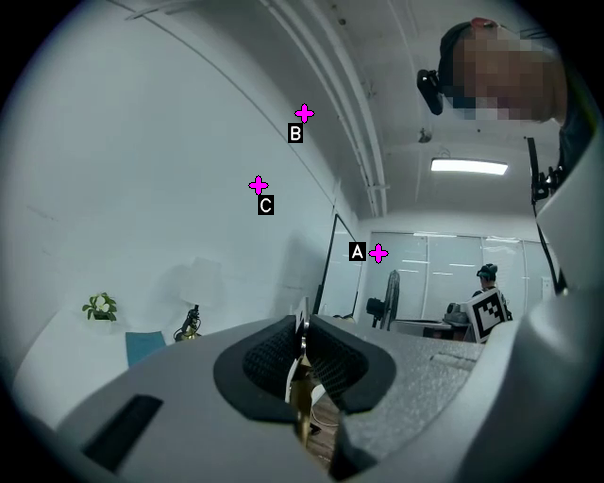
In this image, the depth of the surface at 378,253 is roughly 266 centimeters.
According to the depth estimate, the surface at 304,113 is 126 centimeters from the camera.
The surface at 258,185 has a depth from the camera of 88 centimeters.
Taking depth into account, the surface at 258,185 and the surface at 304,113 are 115 centimeters apart.
